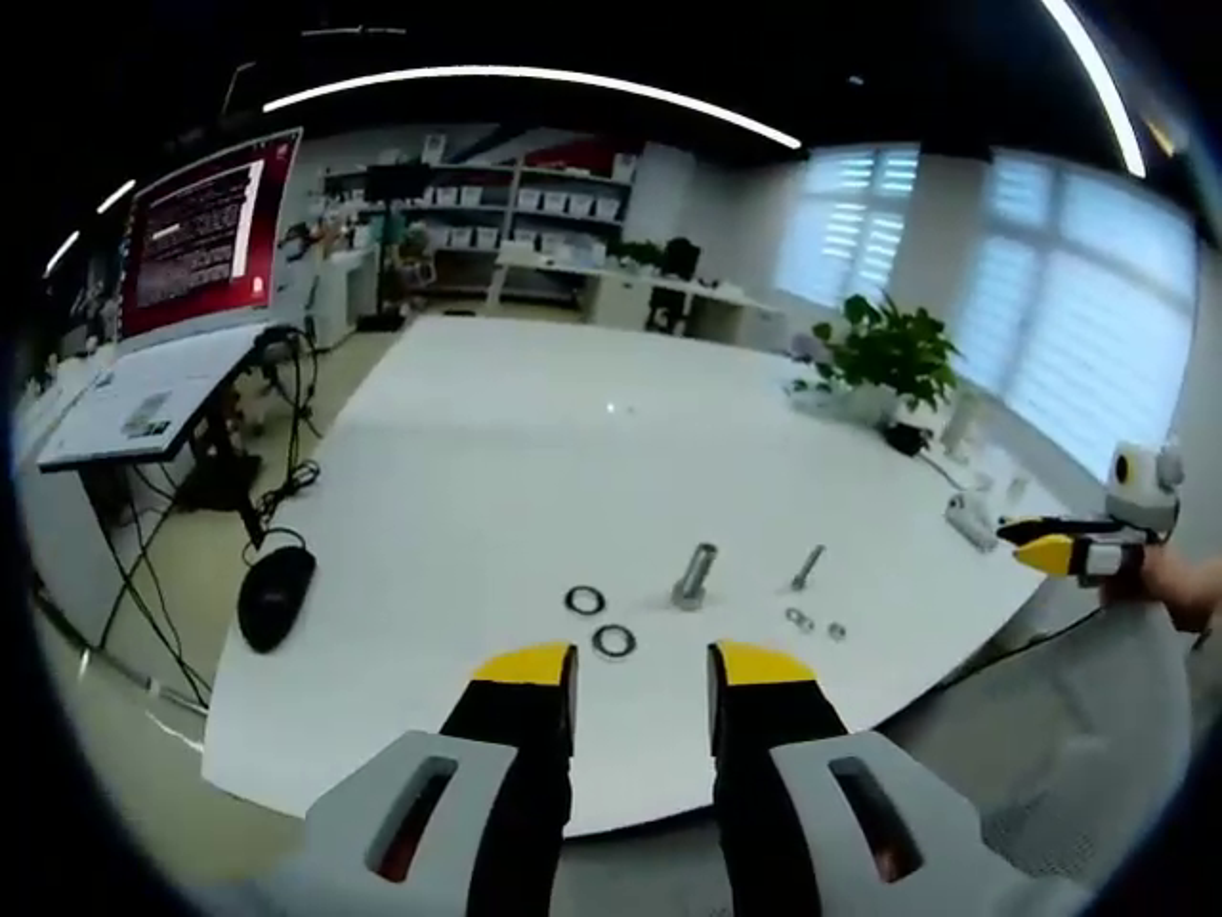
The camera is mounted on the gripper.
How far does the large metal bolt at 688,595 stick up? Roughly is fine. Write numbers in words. Sixty-seven millimetres.
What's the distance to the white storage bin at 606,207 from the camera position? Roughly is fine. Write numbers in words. Four thousand four hundred eight millimetres.
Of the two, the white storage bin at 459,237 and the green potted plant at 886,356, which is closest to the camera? The green potted plant.
